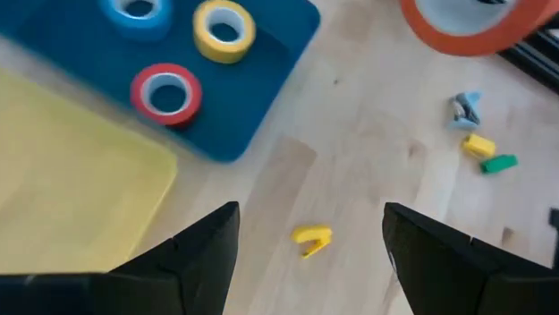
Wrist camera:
What distance is the yellow roll at column 224, row 29 from the camera at? I need it in cm. Roughly is fine. Just the number. Answer: 32
Could you estimate how far the blue roll at column 138, row 10 is from the camera? I need it in cm. Roughly is fine. Just the number. Answer: 31
Between the yellow roll at column 224, row 29 and the blue roll at column 138, row 10, how far is it? I need it in cm. Roughly is fine. Just the number. Answer: 9
From where the camera sits, does the surface at column 18, row 120 lie nearer than the surface at column 384, row 75? Answer: yes
The red roll at column 165, row 92 is how far from the surface at column 84, row 29? I need it in cm. Roughly is fine. Just the number. Answer: 10
What is the depth value of the red roll at column 165, row 92? I need it in cm. Roughly is fine. Just the number. Answer: 30
